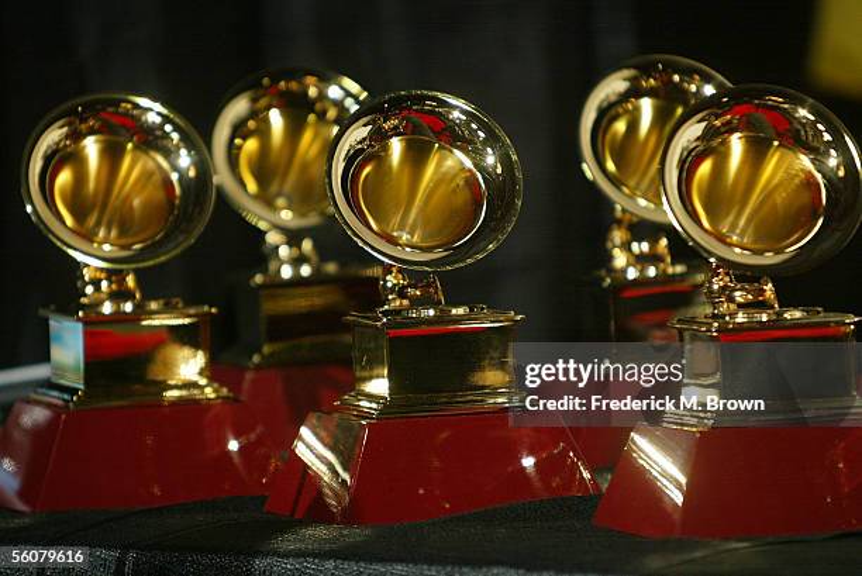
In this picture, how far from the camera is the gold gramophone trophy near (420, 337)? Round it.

~5ft

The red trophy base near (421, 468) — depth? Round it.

~5ft

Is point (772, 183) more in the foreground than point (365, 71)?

yes

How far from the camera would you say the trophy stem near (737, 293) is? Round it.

~5ft

